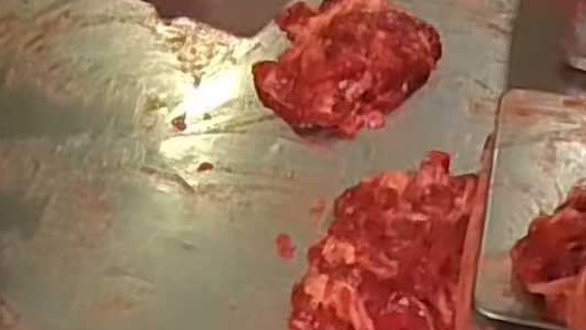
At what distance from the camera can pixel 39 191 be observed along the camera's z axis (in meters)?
0.713

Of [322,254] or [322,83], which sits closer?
[322,254]

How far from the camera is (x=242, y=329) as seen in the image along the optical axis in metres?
0.621

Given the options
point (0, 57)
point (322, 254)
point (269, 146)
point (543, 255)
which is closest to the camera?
point (543, 255)

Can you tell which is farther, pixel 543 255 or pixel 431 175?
pixel 431 175

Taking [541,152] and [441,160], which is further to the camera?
[441,160]

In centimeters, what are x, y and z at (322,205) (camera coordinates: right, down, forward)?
(2.4, 3.2, 67.8)

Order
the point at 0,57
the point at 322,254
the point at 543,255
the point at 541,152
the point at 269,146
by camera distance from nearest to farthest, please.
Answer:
1. the point at 543,255
2. the point at 541,152
3. the point at 322,254
4. the point at 269,146
5. the point at 0,57

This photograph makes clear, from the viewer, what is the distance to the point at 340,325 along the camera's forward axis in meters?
0.590

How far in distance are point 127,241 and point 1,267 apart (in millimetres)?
95

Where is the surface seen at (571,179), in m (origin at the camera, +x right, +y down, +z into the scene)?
(0.183, 0.010, 0.545)

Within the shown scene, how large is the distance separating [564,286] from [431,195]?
196 millimetres

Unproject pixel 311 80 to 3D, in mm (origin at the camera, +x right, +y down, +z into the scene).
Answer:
(16, -74, 737)

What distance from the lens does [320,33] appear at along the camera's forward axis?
764 millimetres

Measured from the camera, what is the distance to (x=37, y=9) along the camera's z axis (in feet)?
2.845

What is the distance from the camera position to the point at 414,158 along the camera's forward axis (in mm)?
713

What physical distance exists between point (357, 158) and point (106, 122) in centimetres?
22.3

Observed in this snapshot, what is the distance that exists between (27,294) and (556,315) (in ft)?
1.294

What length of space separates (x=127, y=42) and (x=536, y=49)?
386mm

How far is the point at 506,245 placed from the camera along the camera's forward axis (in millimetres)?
514

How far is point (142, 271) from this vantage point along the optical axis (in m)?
0.664

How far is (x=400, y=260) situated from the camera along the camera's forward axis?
60.9cm

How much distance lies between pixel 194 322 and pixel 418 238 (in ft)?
0.576
